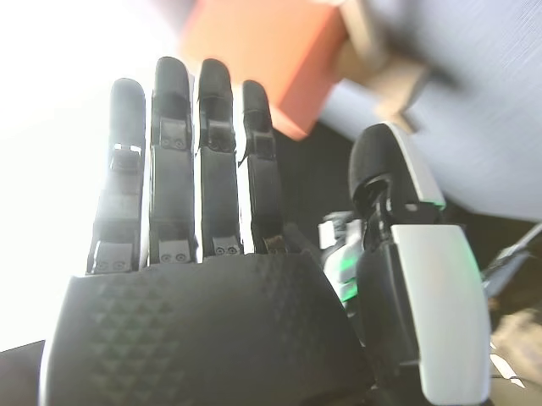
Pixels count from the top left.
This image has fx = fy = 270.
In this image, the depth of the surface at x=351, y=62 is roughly 0.22 metres.
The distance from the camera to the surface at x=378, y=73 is 0.21 metres.
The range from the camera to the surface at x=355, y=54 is 0.21 metres.
